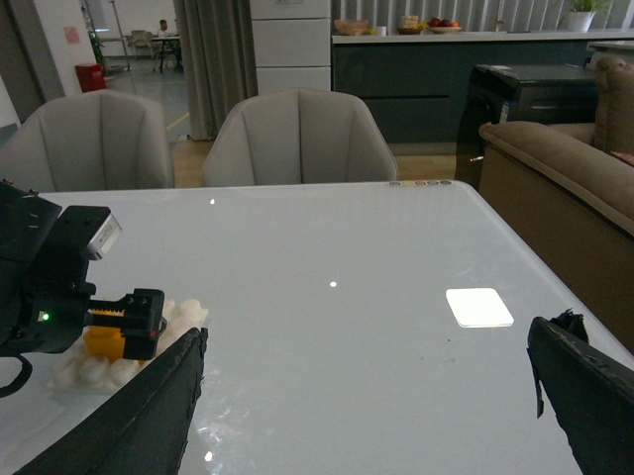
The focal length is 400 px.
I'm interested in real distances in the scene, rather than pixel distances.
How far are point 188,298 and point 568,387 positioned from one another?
20.29 inches

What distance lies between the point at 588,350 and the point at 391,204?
0.73 metres

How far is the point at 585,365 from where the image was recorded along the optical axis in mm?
79

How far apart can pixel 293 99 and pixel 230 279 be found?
602 mm

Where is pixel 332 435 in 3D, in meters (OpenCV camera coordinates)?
(0.013, 0.179, 0.363)

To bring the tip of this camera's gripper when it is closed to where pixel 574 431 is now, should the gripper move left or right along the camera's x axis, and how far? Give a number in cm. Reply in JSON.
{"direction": "right", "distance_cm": 4.7}

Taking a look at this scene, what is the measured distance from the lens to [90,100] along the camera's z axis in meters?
1.02

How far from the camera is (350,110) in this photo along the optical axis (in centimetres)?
97.9

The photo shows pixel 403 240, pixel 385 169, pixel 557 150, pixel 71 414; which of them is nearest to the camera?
pixel 71 414

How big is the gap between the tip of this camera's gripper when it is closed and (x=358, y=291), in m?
0.46

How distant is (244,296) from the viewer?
21.46 inches

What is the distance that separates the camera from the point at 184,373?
8.7 cm

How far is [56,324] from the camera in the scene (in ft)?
0.86

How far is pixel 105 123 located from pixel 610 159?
1410 mm

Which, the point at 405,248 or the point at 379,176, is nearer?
the point at 405,248

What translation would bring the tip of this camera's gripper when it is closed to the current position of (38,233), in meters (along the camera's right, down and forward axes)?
(-0.175, -0.028, 0.134)

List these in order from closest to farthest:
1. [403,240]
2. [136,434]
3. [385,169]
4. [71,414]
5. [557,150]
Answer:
1. [136,434]
2. [71,414]
3. [403,240]
4. [385,169]
5. [557,150]

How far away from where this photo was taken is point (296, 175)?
102.3 cm

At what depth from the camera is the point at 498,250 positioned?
636 mm

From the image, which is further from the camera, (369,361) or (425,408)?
(369,361)

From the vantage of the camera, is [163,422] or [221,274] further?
[221,274]

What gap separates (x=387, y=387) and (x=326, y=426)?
78 millimetres

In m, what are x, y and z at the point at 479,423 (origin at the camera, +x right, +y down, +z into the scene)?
(0.153, 0.171, 0.370)

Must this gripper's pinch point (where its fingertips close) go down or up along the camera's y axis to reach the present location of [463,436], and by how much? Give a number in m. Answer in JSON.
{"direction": "down", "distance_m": 0.156}

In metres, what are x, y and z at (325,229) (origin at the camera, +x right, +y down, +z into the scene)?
(0.014, -0.024, 0.715)

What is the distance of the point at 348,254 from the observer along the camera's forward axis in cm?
63.4

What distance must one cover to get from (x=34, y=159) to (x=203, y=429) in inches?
38.65
